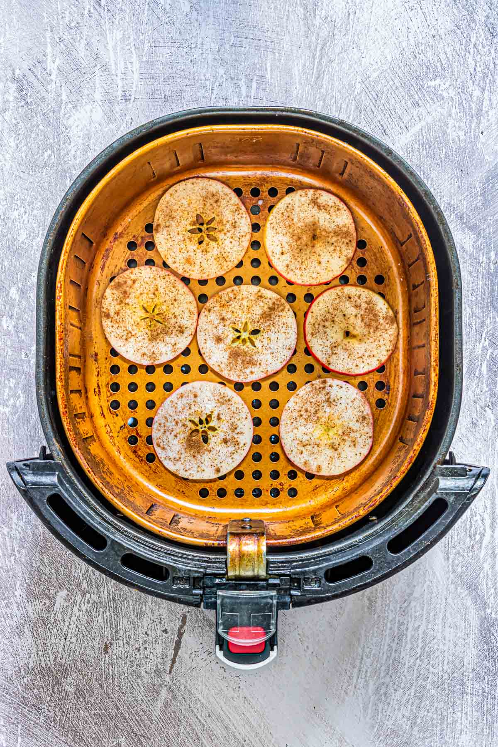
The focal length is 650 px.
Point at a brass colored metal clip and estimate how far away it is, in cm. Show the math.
Location: (246, 549)
Endpoints: (245, 518), (247, 577)
Apparent span = √((247 − 245)² + (577 − 518)²) = 59 px
Physical span ≈ 3.2 cm
Depth = focal length × physical span / apparent span = 650 × 3.2 / 59 = 35.3 cm
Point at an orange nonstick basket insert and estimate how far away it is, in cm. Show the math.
Location: (139, 391)
Endpoints: (208, 544), (276, 125)
Apparent span = √((276 − 208)² + (544 − 125)²) = 424 px
Physical span ≈ 27.4 cm
Depth = focal length × physical span / apparent span = 650 × 27.4 / 424 = 42.0 cm
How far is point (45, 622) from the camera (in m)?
0.45
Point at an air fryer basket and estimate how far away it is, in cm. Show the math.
Location: (306, 560)
Endpoints: (198, 605), (347, 127)
Apparent span = √((347 − 198)² + (605 − 127)²) = 501 px
Physical span ≈ 27.6 cm
Depth = focal length × physical span / apparent span = 650 × 27.6 / 501 = 35.8 cm
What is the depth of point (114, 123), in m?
0.45
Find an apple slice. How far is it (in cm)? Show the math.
Location: (201, 228)
Endpoints: (184, 181), (218, 274)
Apparent span = √((218 − 184)² + (274 − 181)²) = 99 px
Physical span ≈ 6.5 cm
Depth = focal length × physical span / apparent span = 650 × 6.5 / 99 = 42.7 cm
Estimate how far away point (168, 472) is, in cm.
42.7
